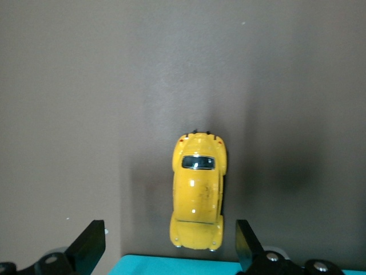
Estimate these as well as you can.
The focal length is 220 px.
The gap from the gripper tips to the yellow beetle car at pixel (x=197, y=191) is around 33 mm.
